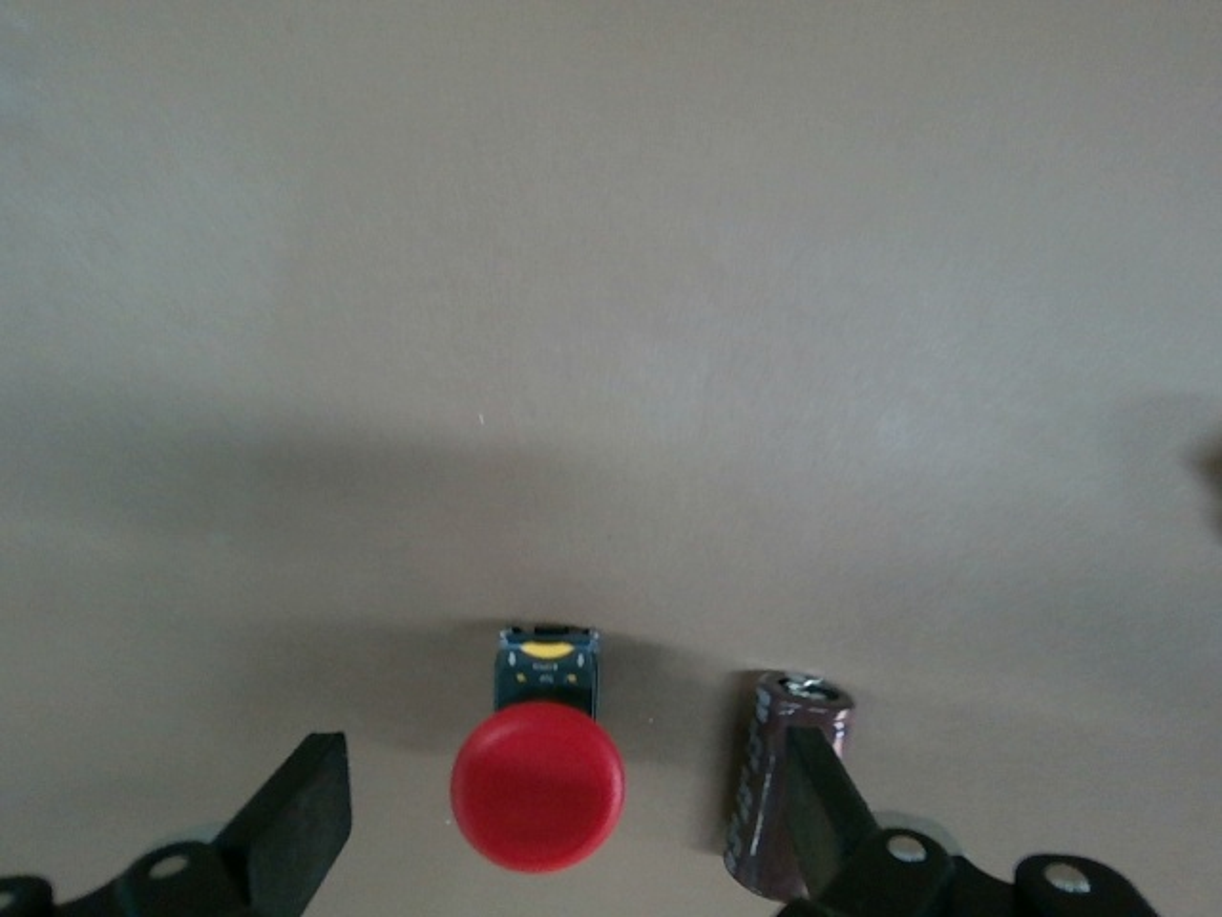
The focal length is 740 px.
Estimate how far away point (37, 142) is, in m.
0.214
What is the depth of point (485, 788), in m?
0.160
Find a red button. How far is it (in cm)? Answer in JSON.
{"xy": [537, 782], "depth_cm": 16.1}
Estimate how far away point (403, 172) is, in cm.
22.1
